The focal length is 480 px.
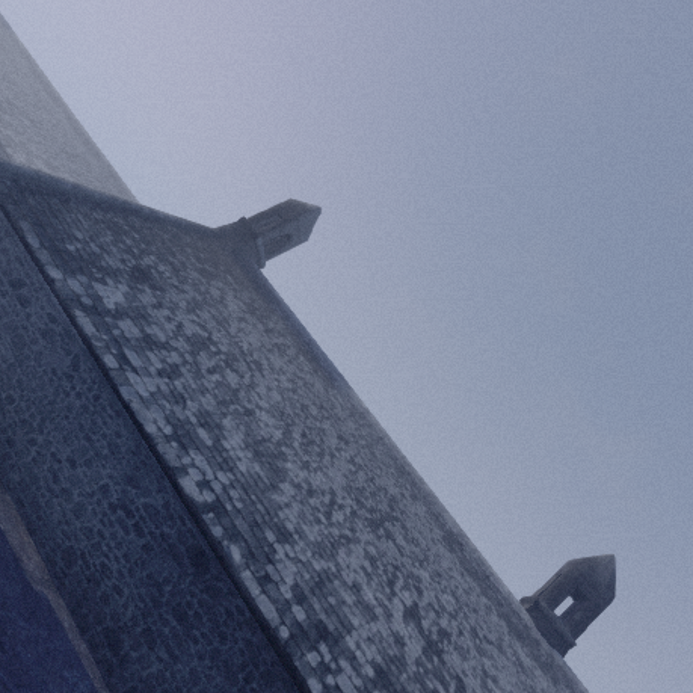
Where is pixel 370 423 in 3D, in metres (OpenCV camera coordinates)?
(0.96, 2.97, 18.07)

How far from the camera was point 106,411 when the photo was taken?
11.5 m

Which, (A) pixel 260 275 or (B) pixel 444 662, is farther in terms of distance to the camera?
(A) pixel 260 275

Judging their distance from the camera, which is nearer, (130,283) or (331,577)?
(331,577)

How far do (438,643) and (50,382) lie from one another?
11.4 meters

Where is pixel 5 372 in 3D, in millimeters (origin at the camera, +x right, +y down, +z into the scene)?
(-7769, 670, 11910)

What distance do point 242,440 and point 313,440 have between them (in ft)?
8.66

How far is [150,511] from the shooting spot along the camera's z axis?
34.2ft

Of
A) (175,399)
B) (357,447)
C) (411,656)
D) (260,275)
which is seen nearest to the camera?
(411,656)

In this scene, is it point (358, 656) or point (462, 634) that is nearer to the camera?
point (358, 656)

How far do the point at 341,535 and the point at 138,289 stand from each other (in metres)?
9.19

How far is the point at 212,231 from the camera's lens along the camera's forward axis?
68.4 feet

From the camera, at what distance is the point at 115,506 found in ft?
34.4

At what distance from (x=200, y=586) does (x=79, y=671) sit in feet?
7.48

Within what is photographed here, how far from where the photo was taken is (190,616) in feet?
31.0

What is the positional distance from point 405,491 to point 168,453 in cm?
837

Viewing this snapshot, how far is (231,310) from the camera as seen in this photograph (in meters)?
17.4

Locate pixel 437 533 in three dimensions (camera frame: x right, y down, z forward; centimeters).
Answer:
(307, 635, 1557)

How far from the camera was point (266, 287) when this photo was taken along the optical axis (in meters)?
20.7

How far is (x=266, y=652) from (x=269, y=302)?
13.3 m

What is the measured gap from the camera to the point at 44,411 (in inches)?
452

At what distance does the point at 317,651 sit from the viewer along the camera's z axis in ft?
30.9

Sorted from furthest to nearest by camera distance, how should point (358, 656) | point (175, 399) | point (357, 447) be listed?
point (357, 447) > point (175, 399) > point (358, 656)
